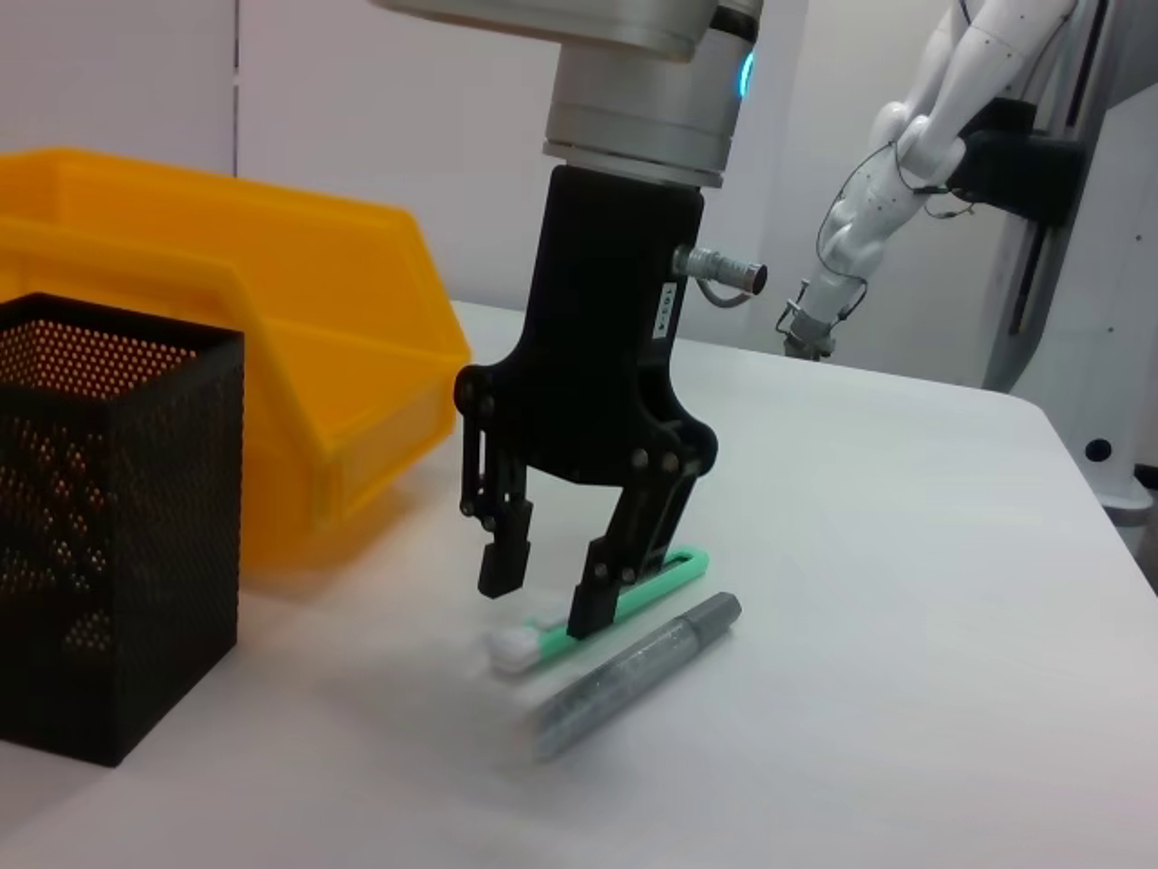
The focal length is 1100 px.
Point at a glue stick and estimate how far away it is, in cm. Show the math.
Location: (637, 676)
Opposite edges: (621, 654), (648, 694)
Apparent size = sqrt((648 - 621)^2 + (694 - 654)^2) = 48 px
Real size: about 1.6 cm
Distance from the camera = focal length * real size / apparent size = 1100 * 1.6 / 48 = 36.7 cm
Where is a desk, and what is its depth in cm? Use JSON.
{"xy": [905, 545], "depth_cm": 50.7}
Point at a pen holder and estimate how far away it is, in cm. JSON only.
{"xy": [109, 525], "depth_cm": 28.2}
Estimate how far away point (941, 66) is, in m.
1.966
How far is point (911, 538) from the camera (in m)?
0.517
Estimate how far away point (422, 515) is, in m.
0.480
